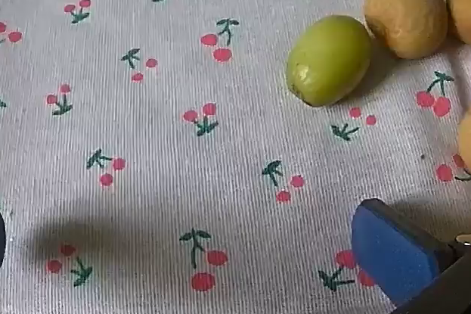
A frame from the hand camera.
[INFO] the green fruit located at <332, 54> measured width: 3.1 centimeters
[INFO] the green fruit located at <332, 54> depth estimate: 17.1 centimeters
